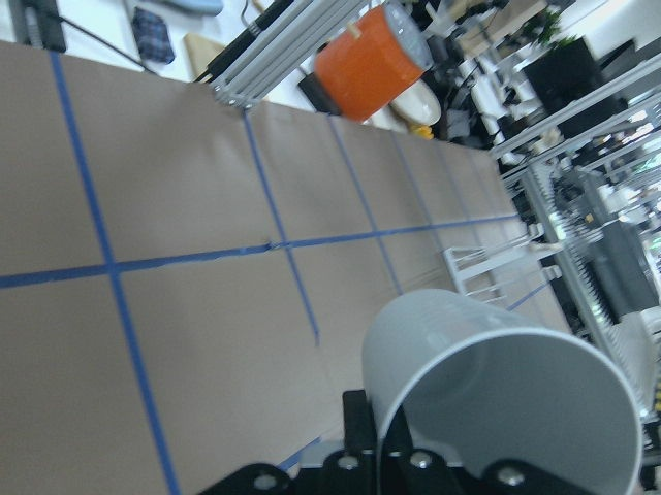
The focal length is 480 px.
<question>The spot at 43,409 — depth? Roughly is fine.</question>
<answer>Around 39 centimeters</answer>
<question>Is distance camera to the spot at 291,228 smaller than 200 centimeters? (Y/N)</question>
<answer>Y</answer>
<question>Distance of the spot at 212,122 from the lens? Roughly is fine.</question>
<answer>Around 73 centimeters</answer>
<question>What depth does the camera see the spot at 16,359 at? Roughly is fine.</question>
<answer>Around 39 centimeters</answer>
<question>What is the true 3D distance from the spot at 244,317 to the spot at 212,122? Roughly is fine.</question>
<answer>Around 30 centimeters</answer>
